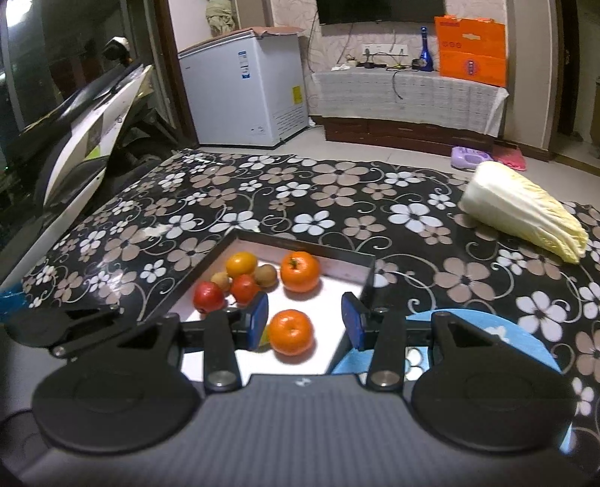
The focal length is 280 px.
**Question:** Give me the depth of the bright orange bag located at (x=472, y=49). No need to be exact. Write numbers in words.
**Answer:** One hundred eight centimetres

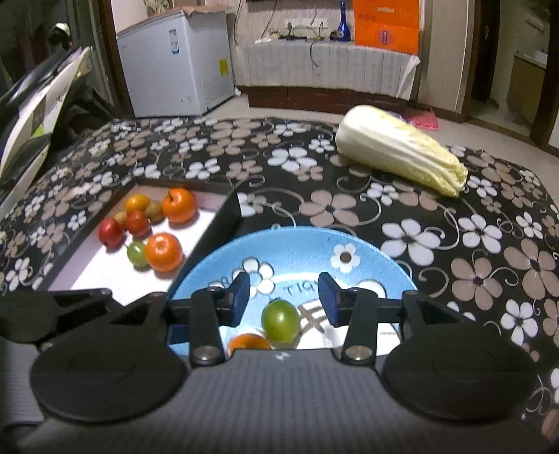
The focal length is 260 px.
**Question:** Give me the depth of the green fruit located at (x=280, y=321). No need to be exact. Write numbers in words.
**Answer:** Eighteen centimetres

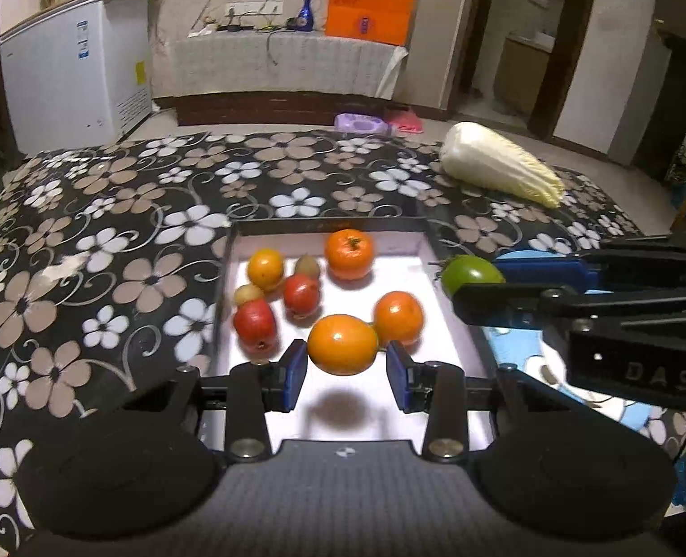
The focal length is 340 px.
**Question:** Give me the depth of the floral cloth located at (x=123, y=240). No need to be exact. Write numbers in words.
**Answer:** Thirty centimetres

